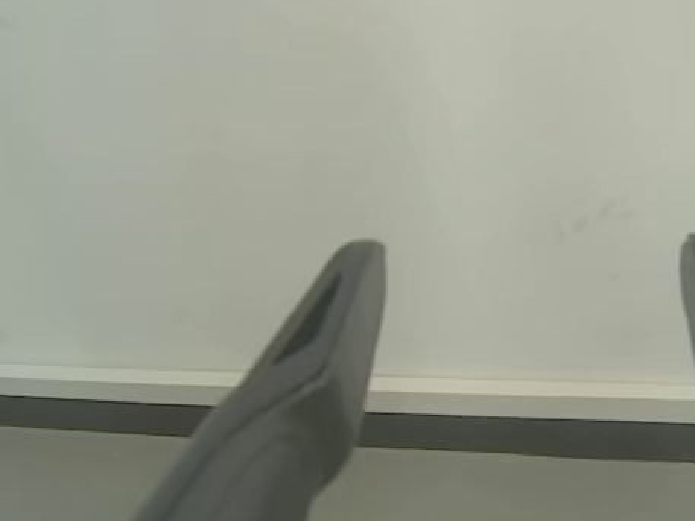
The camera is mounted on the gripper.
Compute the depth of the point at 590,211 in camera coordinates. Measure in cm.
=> About 41.1 centimetres from the camera.
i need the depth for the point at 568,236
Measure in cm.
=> I'd estimate 42.6 centimetres.
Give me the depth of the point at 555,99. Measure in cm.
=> Approximately 38.2 centimetres.
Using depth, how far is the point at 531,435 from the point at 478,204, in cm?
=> Estimated: 19.0 centimetres.
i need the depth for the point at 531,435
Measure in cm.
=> It's 52.6 centimetres away.
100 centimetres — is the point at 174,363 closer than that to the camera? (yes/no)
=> yes
